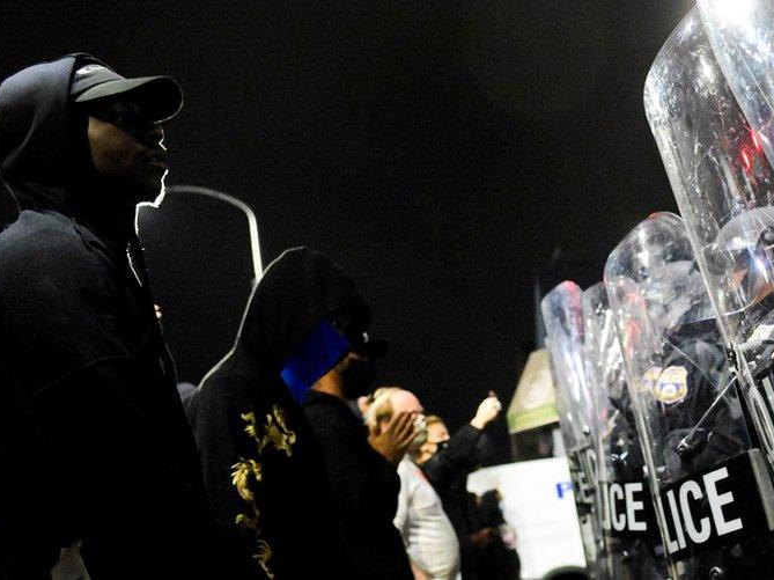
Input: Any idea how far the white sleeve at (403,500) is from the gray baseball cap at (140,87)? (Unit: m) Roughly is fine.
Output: Around 1.9 metres
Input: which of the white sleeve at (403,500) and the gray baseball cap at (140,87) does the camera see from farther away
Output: The white sleeve
